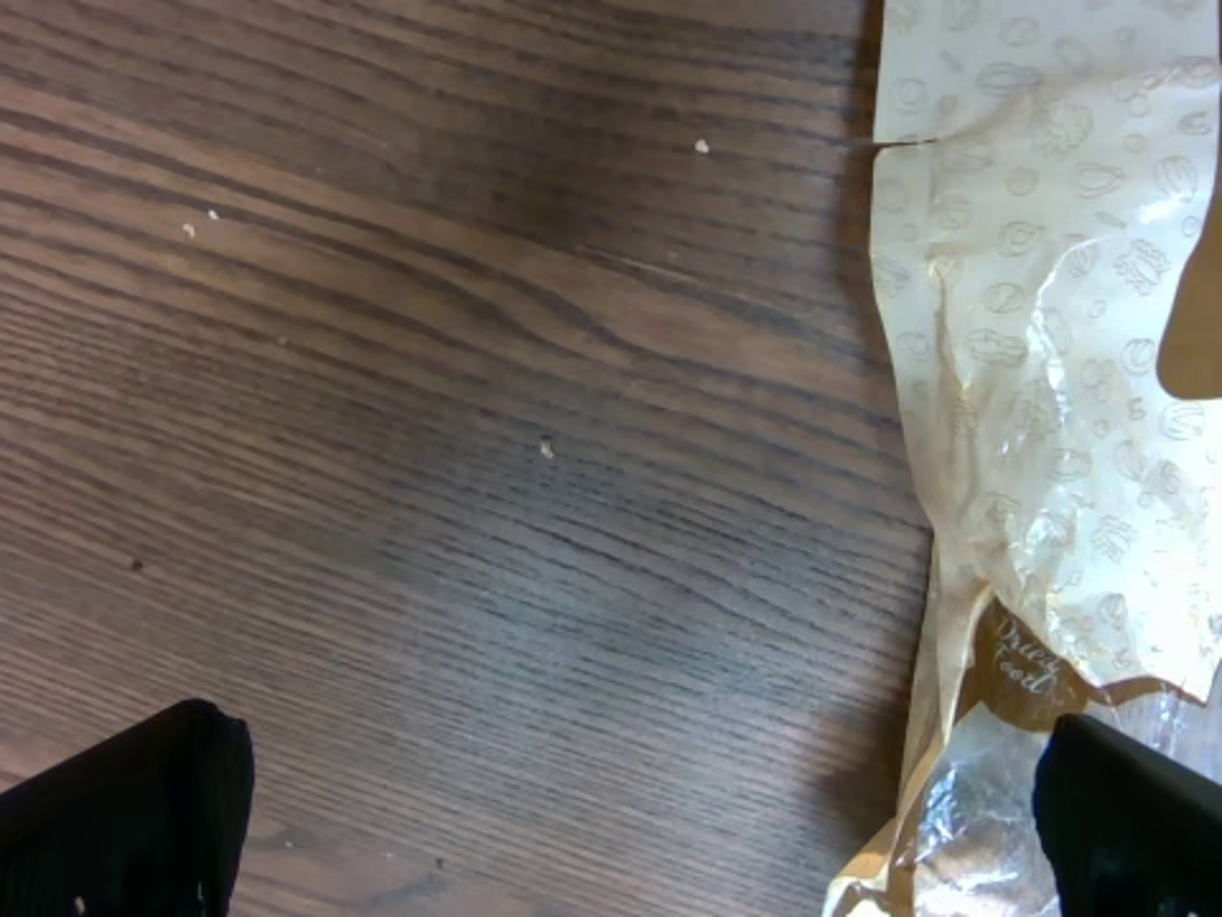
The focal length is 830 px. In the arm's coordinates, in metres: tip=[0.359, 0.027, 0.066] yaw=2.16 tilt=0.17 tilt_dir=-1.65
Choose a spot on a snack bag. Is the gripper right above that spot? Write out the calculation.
Snack bag: pixel (1159, 192)
Spot straight below the gripper: (680, 505)
Error right in the picture ≈ 0.065 m
Error up in the picture ≈ 0.061 m
Picture right, in the arm's axes = (cos(yaw), sin(yaw)) = (cos(2.16), sin(2.16)) = (-0.556, 0.831)
Picture up, in the arm's axes = (-sin(yaw), cos(yaw)) = (-0.831, -0.556)
Move = error right × picture right + error up × picture up = 0.065 × (-0.556, 0.831) + 0.061 × (-0.831, -0.556) = (-0.087, 0.020) m
Target = tip + move = (0.359, 0.027) + (-0.087, 0.020) = (0.272, 0.047) m
Distance to move = √((-0.087)² + 0.020²) = 0.089 m
Lined up (within 0.02 m)? 0.089 ≥ 0.02, so no
